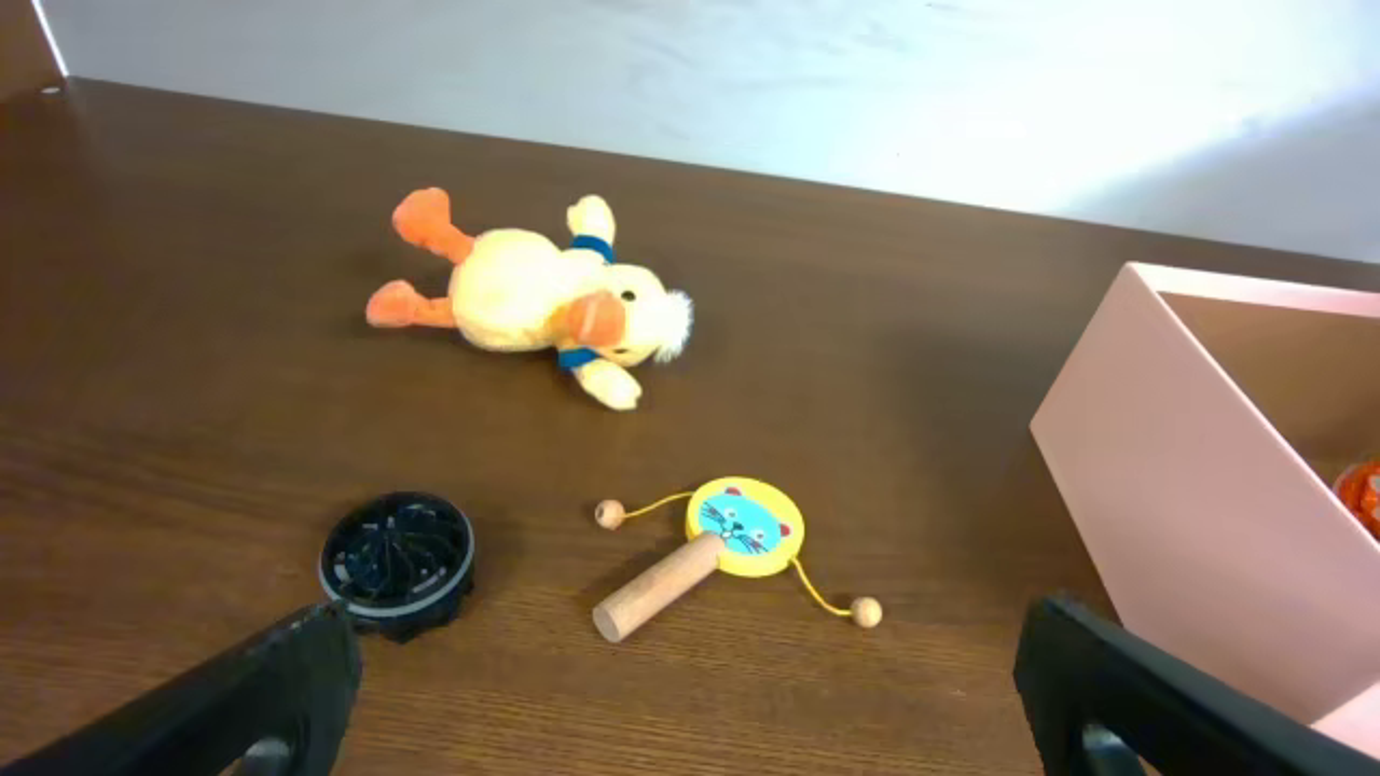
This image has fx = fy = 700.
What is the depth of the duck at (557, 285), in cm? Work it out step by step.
Actual size ≈ 15.3 cm
Edges: (396, 230), (689, 331)
Apparent size = √((689 - 396)² + (331 - 230)²) = 310 px
Distance = focal length × actual size / apparent size = 700 × 15.3 / 310 = 34.5 cm
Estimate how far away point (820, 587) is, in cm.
28.2
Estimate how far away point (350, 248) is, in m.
0.430
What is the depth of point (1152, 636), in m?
0.266
